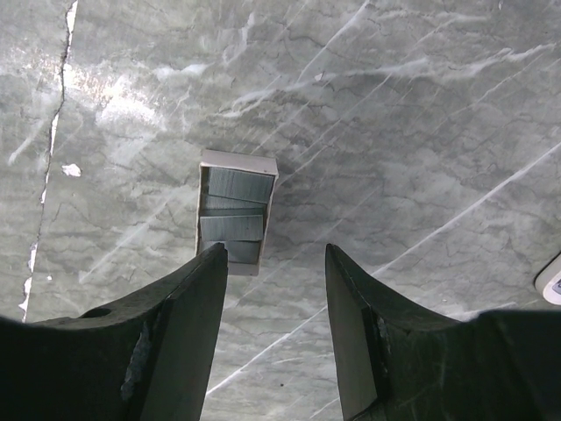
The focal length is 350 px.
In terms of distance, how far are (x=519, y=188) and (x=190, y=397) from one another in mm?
168

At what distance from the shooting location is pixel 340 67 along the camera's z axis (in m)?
0.13

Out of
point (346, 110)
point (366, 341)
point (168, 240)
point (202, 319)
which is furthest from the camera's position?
point (168, 240)

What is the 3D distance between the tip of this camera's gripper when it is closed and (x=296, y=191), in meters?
0.03

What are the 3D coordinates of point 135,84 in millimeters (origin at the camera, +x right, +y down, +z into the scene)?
(-55, -45, 125)

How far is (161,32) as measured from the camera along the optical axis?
0.387 ft

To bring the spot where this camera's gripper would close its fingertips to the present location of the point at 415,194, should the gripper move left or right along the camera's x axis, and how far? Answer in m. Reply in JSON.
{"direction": "right", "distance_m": 0.065}

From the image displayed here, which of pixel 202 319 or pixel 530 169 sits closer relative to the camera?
pixel 202 319

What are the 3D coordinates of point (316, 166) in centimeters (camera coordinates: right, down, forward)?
(1.3, -1.8, 14.9)

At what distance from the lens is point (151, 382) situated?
7.0 centimetres

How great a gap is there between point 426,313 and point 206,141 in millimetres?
102

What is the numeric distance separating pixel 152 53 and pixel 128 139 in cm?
3.4

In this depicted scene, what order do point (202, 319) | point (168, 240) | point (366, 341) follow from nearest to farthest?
point (366, 341)
point (202, 319)
point (168, 240)

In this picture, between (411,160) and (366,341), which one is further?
(411,160)

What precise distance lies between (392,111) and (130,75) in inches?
3.98

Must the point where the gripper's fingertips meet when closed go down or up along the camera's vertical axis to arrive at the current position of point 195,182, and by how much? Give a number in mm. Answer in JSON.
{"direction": "up", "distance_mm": 29}

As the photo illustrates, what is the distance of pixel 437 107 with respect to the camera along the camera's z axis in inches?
5.55

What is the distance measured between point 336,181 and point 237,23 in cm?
7.4

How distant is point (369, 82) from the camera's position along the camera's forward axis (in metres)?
0.13

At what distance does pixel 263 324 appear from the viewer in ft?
0.64

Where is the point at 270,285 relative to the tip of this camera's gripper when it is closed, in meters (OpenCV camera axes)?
(-0.003, 0.022, 0.031)

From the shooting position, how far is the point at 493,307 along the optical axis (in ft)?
0.68

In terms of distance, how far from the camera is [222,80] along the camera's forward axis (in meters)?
0.13

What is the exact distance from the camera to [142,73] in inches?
4.86

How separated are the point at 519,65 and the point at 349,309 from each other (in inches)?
4.79

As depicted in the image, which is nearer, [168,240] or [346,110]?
[346,110]

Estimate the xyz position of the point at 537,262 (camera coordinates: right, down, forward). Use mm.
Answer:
(141, 30, 192)
